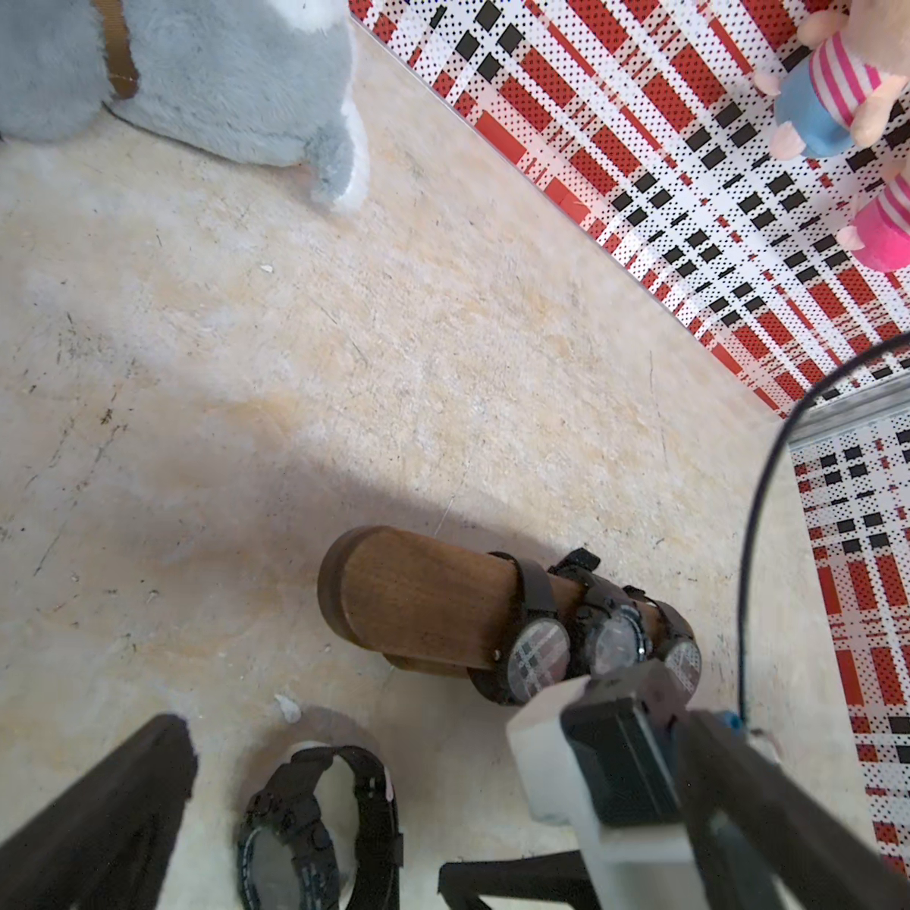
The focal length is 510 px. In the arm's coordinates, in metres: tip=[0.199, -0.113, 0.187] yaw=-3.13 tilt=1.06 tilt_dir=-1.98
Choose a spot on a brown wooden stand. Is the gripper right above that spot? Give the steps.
Brown wooden stand: pixel (418, 598)
Where the gripper would land: (191, 727)
Offset right in the picture ≈ 0.063 m
Offset up in the picture ≈ 0.046 m
Picture right, in the arm's axes = (cos(yaw), sin(yaw)) = (cos(-3.13), sin(-3.13)) = (-1.000, -0.012)
Picture up, in the arm's axes = (-sin(yaw), cos(yaw)) = (0.012, -1.000)
Move = offset right * picture right + offset up * picture up = 0.063 * (-1.000, -0.012) + 0.046 * (0.012, -1.000) = (-0.062, -0.047) m
New position = tip + move = (0.199, -0.113) + (-0.062, -0.047) = (0.137, -0.160) m
Distance to move = sqrt((-0.062)^2 + (-0.047)^2) = 0.078 m
Lined up (within 0.02 m)? 0.078 >= 0.02, so no
